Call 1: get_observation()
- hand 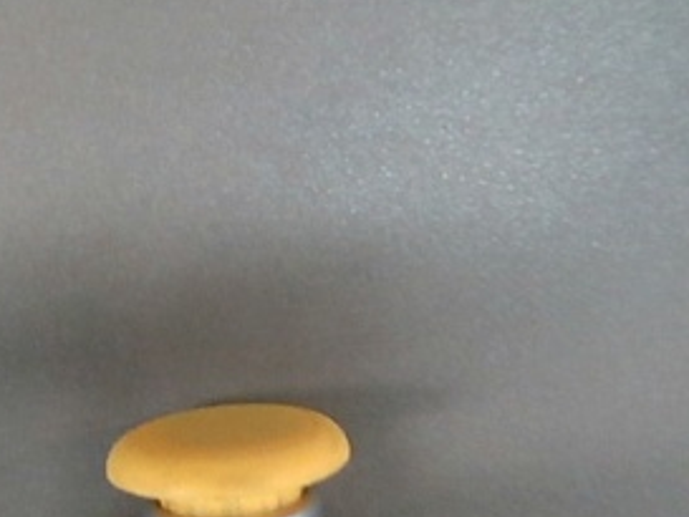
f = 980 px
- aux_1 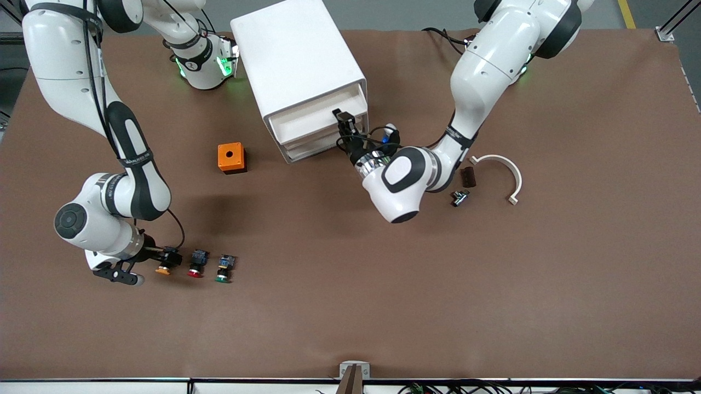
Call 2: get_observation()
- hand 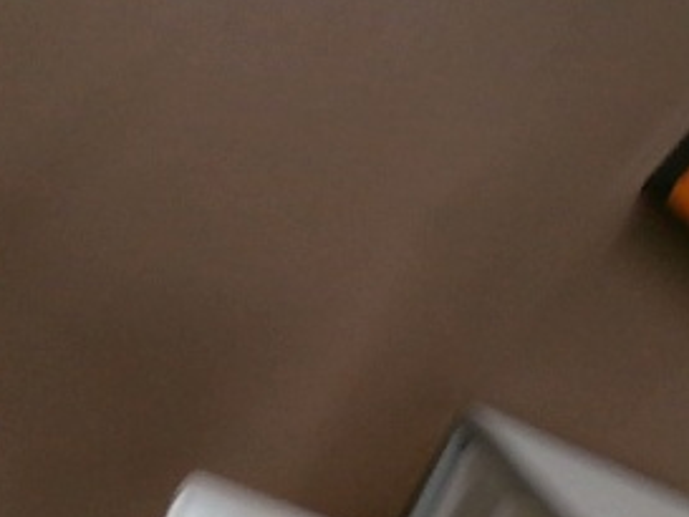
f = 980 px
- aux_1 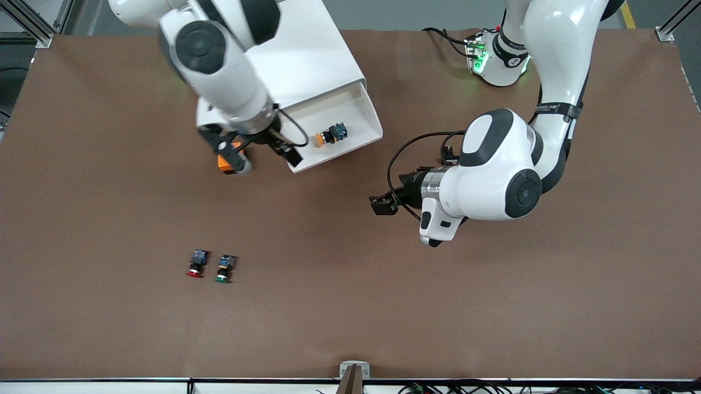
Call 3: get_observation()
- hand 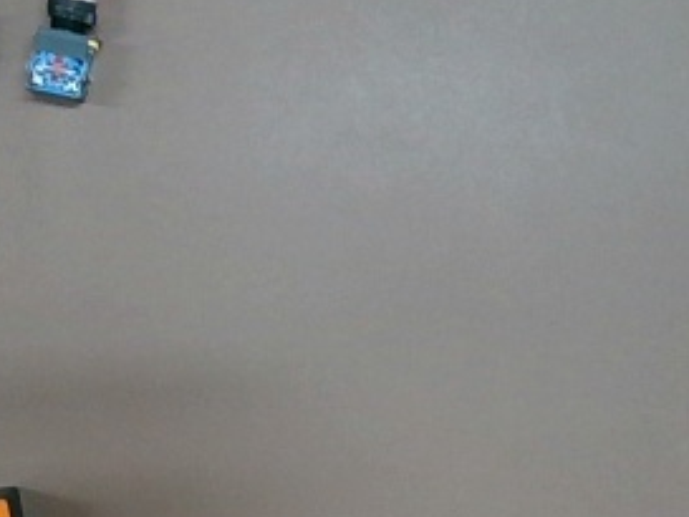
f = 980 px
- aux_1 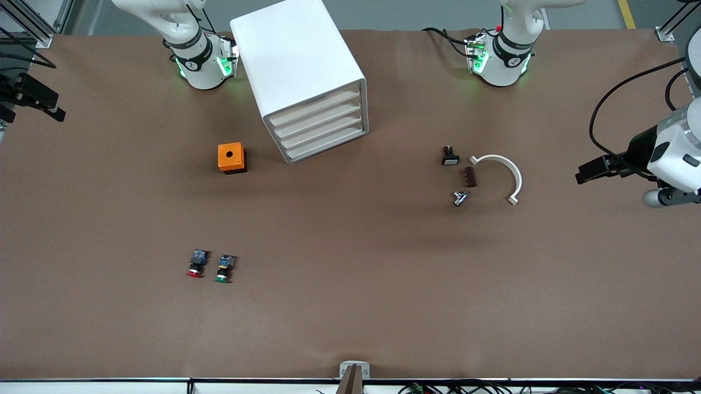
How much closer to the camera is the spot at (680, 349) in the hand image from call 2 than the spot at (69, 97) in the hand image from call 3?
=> 7.8 cm
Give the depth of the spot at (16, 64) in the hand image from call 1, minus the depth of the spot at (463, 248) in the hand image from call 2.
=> -32.4 cm
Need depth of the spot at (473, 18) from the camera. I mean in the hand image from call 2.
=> 47.8 cm
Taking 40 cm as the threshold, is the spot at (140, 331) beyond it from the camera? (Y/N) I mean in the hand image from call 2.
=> Y
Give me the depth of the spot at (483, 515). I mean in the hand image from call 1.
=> 18.0 cm
